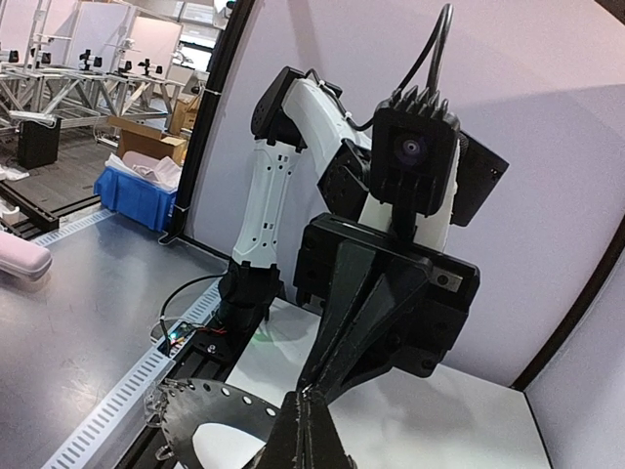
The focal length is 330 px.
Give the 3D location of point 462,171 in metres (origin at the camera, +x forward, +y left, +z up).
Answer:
(0.202, -0.105, 0.042)

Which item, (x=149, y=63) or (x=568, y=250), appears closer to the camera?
(x=568, y=250)

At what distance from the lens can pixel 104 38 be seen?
10.007ft

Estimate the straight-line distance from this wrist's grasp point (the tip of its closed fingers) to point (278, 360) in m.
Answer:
0.500

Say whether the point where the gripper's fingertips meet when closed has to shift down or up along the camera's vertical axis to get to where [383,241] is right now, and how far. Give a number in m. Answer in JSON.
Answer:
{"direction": "up", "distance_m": 0.048}

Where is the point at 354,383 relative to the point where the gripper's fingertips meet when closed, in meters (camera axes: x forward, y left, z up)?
(0.054, -0.024, -0.019)

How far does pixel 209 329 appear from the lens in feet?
1.810

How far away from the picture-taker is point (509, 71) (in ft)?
1.751

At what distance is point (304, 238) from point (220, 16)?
30.51 inches

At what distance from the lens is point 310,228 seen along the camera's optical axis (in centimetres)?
18.2

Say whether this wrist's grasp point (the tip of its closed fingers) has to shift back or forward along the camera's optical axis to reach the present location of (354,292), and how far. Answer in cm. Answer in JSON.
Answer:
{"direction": "forward", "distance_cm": 5.4}

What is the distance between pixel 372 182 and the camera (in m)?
0.151

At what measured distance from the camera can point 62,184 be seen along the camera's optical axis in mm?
2161

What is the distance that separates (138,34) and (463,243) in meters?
4.388

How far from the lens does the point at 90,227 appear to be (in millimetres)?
680

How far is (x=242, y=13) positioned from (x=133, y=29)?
12.900 feet

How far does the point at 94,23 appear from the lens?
9.617 ft

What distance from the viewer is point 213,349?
1.710 ft

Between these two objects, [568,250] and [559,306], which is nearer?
[568,250]

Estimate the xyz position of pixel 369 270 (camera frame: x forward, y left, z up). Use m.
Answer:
(0.155, -0.031, -0.017)

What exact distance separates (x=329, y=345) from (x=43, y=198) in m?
2.597

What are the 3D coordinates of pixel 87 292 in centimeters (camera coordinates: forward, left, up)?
(51.0, 38.9, -10.4)

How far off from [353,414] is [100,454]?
15.33 inches

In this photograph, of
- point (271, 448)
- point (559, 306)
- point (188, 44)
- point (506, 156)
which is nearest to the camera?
point (271, 448)

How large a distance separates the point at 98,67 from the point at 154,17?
981 millimetres

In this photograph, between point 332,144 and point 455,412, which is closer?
point 332,144

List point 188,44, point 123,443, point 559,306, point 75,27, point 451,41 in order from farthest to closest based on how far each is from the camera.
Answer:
point 188,44 > point 75,27 > point 559,306 > point 451,41 > point 123,443
